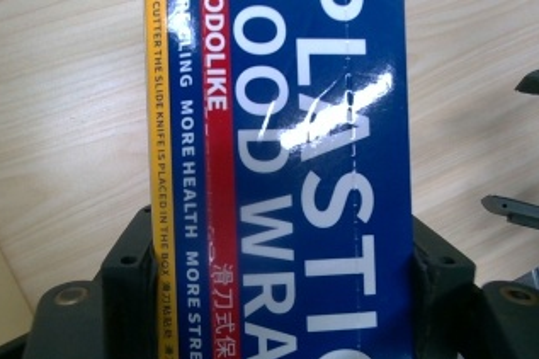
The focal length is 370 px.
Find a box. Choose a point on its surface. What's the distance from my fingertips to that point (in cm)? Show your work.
Where the fingertips would meet: at (264, 228), depth ≈ 11.4 cm
Box: at (279, 104), depth ≈ 7.7 cm
Ahead = object depth − fingertip depth = 7.7 − 11.4 = -3.7 cm
Right of the fingertips ≈ 0.0 cm
Down from the fingertips ≈ -2.8 cm
Distance = √(ahead² + right² + down²) = √((-3.7)² + 0.0² + (-2.8)²) = 4.6 cm
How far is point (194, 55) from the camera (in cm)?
7.6
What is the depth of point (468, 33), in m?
0.33
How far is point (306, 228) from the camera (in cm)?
7.7
